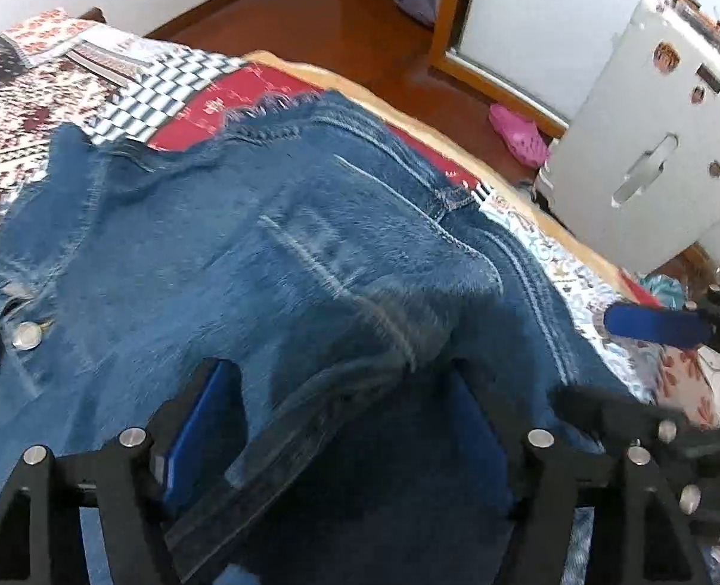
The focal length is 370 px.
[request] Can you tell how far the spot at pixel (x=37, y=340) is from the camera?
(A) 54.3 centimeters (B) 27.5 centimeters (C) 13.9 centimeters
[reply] (C)
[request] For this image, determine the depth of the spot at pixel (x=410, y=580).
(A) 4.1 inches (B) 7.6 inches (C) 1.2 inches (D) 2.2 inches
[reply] (A)
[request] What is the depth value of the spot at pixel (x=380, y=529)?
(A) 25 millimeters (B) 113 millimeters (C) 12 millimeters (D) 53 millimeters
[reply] (B)
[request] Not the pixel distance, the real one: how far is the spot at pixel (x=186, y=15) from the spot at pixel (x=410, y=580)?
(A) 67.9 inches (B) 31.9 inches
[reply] (A)
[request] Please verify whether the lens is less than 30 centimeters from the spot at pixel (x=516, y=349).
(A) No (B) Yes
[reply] (B)
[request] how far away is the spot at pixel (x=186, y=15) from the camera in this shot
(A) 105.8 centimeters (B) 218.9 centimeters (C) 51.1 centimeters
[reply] (A)
